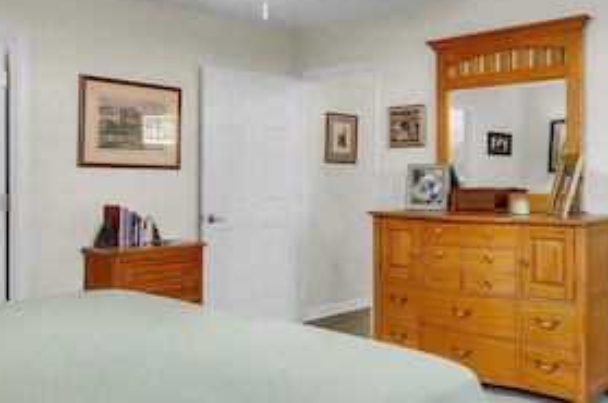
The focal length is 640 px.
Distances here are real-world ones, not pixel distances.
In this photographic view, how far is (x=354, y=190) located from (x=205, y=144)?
162 cm

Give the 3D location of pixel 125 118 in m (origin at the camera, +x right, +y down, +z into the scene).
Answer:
(-1.15, -0.57, 4.57)

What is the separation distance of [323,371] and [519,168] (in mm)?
2552

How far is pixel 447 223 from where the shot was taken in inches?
145

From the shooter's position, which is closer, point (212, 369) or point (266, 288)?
point (212, 369)

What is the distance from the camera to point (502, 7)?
389 cm

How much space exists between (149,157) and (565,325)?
9.85ft

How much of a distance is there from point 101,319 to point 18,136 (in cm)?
223

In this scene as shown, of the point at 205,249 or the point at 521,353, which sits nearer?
the point at 521,353

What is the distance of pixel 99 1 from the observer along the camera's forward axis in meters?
4.43

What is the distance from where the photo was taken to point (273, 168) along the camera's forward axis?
17.5 feet

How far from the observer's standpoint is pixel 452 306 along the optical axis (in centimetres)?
371

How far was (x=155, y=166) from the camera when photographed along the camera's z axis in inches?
186

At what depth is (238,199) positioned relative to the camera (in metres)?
5.14

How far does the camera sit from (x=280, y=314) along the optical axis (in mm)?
5395

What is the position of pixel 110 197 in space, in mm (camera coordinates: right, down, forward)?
(-1230, -41, 4535)

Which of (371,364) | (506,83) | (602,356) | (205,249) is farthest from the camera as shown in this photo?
(205,249)

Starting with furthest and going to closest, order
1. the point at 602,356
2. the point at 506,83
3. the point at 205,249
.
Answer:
the point at 205,249, the point at 506,83, the point at 602,356

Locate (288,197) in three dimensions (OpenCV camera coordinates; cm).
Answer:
(-9, -4, 545)

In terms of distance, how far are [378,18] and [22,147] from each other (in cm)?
249

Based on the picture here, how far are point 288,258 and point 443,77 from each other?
2079 millimetres

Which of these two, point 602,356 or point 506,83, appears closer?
point 602,356

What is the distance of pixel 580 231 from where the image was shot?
10.1 ft
